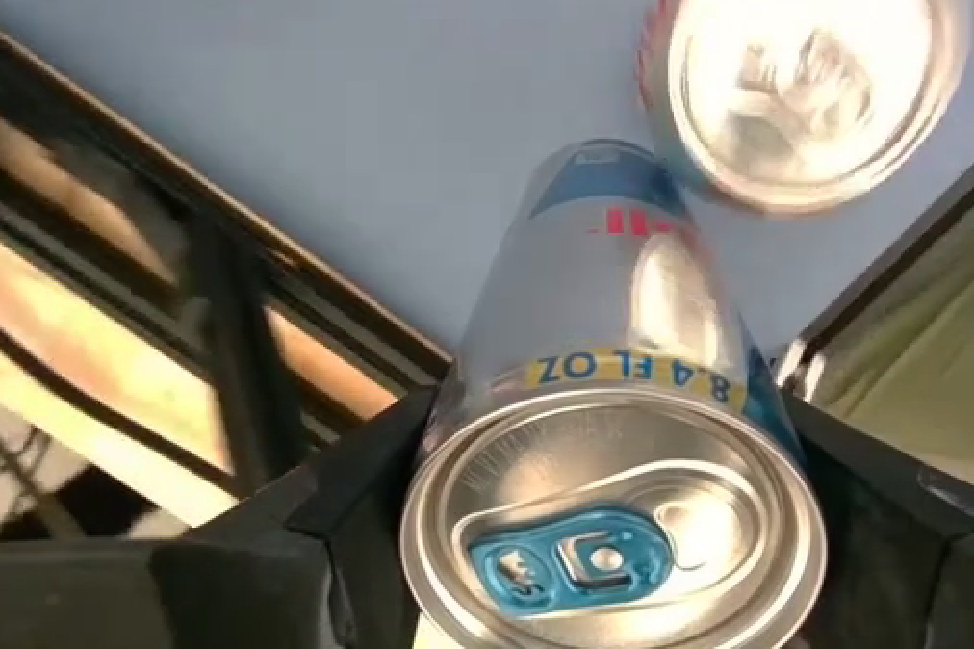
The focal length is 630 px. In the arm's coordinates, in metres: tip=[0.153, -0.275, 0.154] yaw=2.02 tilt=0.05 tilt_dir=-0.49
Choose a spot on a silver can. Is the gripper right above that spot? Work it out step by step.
Silver can: at (618, 345)
Going straight down, the gripper lands at: (594, 419)
Error right in the image ~ 0.001 m
Error up in the image ~ 0.026 m
Image right, in the arm's axes = (cos(yaw), sin(yaw)) = (cos(2.02), sin(2.02)) = (-0.434, 0.901)
Image up, in the arm's axes = (-sin(yaw), cos(yaw)) = (-0.901, -0.434)
Move = error right * image right + error up * image up = 0.001 * (-0.434, 0.901) + 0.026 * (-0.901, -0.434) = (-0.024, -0.010) m
Goal = tip + move = (0.153, -0.275) + (-0.024, -0.010) = (0.129, -0.285) m
Distance to move = sqrt((-0.024)**2 + (-0.010)**2) = 0.026 m
Lined up (within 0.02 m)? 0.026 >= 0.02, so no
